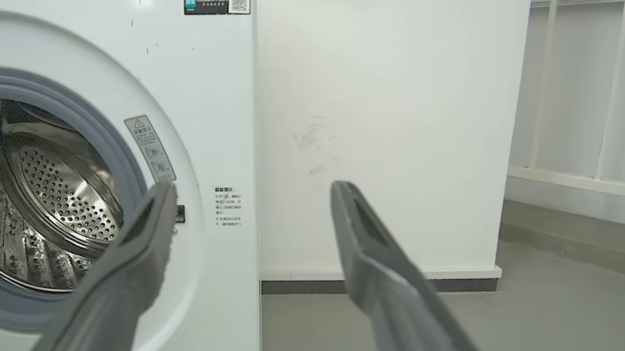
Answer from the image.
Of the two, the spot at (89,210) and the spot at (346,316), which is closest to the camera?
Answer: spot at (89,210)
Of the two, the spot at (463,20) and the spot at (568,303), which is closest to the camera?
Answer: spot at (463,20)
How far from the camera would you say the spot at (396,123) is? Give it in inches. Just the number.
Answer: 41.5
Need depth of the spot at (566,332) from the camera. Give it in inches. Just the number.
Answer: 42.0
Please report the distance between the lens and the spot at (264,27). Give it in inches. Just the number.
Answer: 37.0
